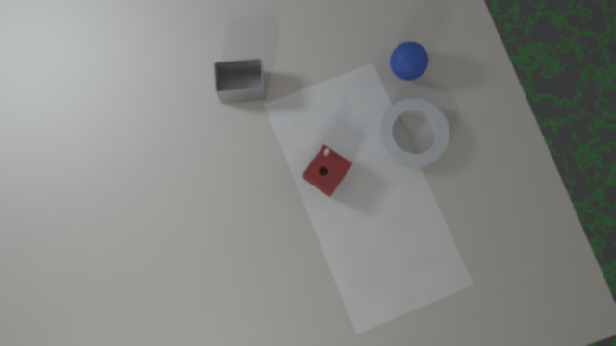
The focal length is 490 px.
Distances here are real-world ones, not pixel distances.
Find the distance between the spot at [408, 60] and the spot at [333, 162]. 21 cm
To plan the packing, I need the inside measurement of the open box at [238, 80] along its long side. 8 cm
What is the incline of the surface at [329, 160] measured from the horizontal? 1 degree
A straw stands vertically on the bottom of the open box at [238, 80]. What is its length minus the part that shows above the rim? 5 cm
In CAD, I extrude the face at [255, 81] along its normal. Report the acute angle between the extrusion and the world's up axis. 0 degrees
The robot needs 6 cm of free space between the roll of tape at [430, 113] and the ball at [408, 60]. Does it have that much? No
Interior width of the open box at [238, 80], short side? 5 cm
